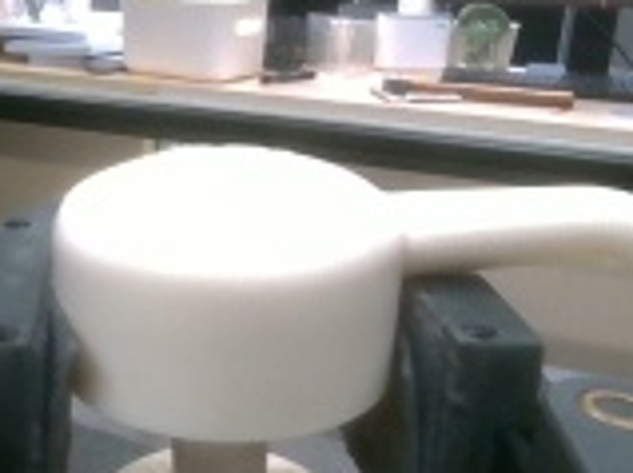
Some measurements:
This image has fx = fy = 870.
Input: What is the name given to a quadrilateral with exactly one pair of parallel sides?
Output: A trapezoid, or trapezium
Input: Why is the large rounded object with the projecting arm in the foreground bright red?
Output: The rounded object with the projecting arm is not red; it is white.
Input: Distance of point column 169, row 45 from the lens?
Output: 158.1 centimeters
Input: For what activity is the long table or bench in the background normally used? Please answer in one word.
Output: Working
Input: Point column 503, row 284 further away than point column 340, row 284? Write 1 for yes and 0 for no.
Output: 1
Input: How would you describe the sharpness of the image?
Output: Soft and blurry
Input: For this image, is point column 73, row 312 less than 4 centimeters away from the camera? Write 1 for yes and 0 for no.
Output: 0
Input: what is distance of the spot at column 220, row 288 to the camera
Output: 7.6 centimeters
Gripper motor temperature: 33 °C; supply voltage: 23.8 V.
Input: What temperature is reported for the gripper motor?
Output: The gripper motor temperature is reported as 33 °C.
